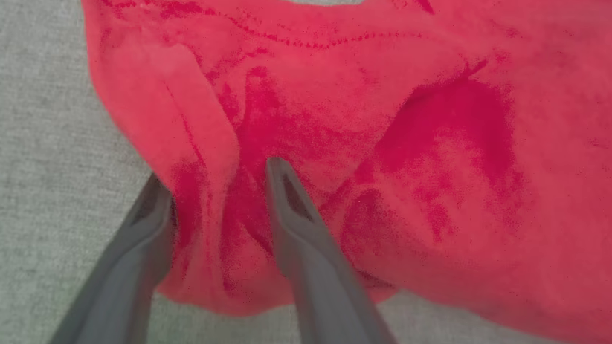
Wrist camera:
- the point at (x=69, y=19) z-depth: 127 mm
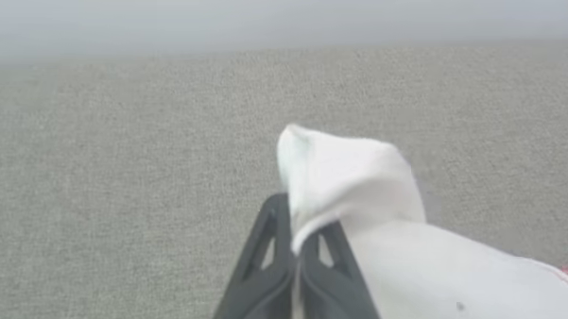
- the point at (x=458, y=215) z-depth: 273 mm
